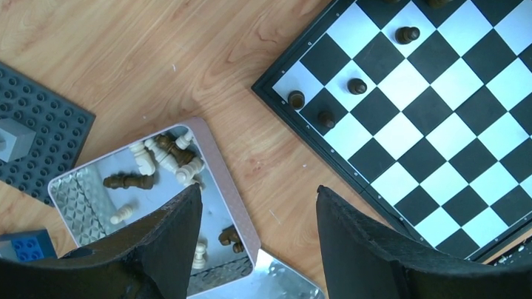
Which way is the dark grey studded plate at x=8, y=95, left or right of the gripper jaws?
left
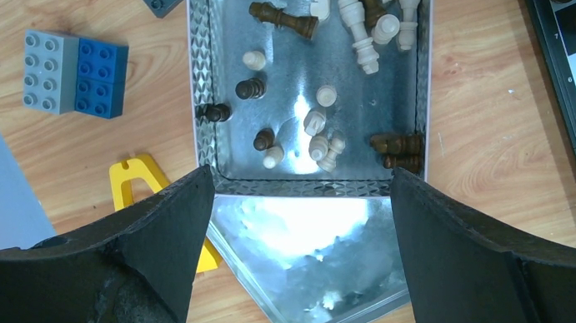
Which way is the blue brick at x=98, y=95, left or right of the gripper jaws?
left
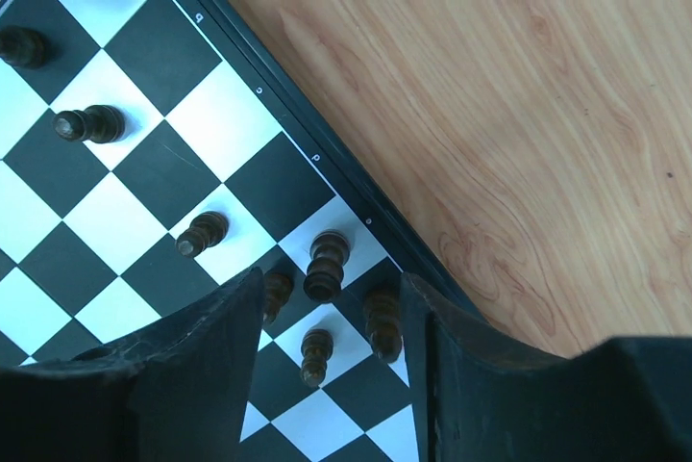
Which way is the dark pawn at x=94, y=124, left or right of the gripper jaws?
left
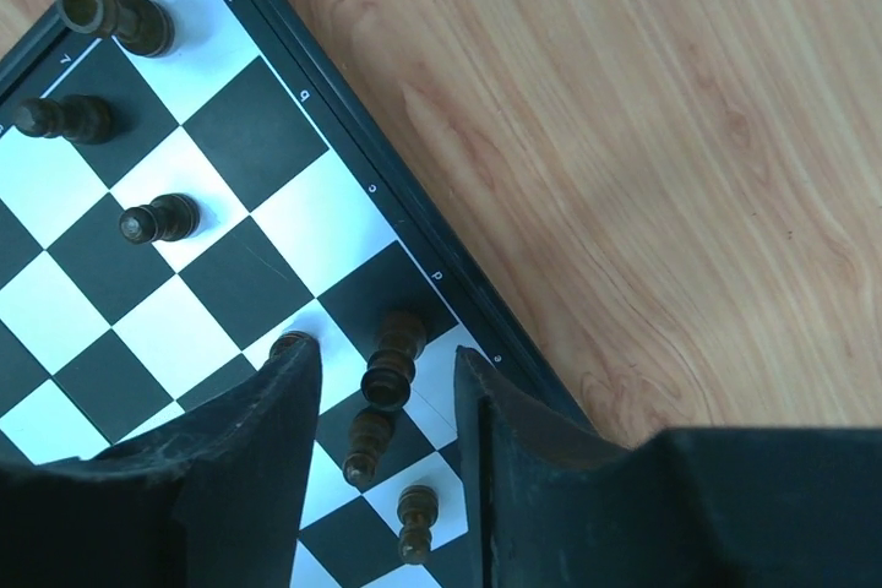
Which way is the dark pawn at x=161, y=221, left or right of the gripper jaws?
left
